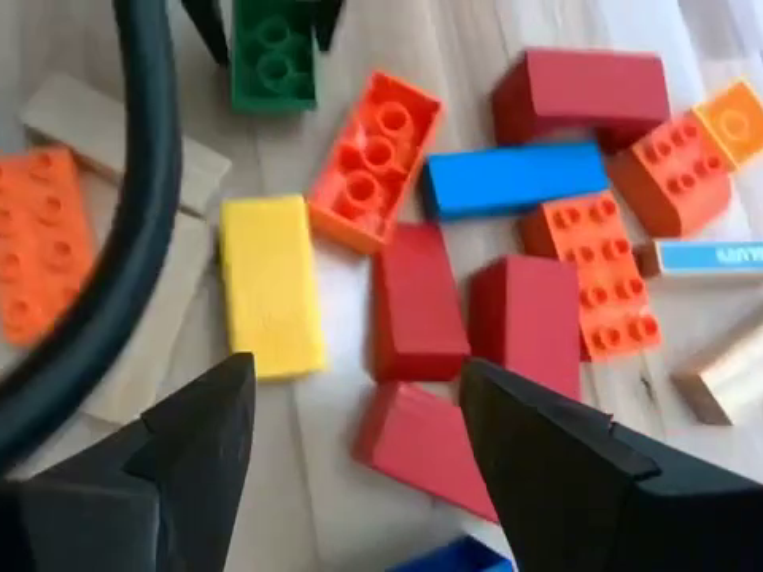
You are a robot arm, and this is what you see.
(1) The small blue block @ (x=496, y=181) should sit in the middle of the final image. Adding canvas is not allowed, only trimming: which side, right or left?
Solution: left
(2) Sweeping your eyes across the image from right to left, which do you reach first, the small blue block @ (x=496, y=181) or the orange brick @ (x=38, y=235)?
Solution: the small blue block
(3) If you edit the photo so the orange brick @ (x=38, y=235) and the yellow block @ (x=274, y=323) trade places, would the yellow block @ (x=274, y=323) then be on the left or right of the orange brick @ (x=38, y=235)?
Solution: left
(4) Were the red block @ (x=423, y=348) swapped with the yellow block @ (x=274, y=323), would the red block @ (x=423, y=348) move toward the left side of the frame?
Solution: yes
